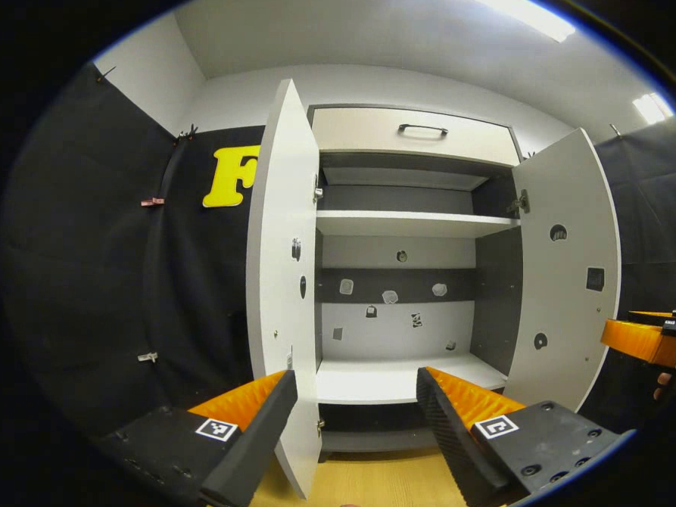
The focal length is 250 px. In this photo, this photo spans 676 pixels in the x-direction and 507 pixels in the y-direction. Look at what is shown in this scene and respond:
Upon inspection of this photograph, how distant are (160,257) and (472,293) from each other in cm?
119.4

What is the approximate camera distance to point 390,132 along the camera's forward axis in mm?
480

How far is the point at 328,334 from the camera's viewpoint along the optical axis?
0.746m

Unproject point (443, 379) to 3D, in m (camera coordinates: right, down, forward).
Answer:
(0.059, 0.080, 0.109)

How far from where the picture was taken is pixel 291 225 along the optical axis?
0.302 m

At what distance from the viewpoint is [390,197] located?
75.5 cm

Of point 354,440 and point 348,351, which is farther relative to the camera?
point 348,351

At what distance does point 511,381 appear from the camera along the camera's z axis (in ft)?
1.277

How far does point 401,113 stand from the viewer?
1.605ft

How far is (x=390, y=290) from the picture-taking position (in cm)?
74.4

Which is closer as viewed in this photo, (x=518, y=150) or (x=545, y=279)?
(x=545, y=279)

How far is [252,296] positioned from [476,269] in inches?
29.38

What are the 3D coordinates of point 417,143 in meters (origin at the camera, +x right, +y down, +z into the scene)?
(0.174, -0.283, 0.472)

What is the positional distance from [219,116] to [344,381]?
1.388 metres

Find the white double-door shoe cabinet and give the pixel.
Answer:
[410,225]

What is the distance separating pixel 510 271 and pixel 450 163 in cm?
34.3

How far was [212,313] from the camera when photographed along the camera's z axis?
2.709 ft

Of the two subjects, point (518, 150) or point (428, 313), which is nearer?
point (518, 150)
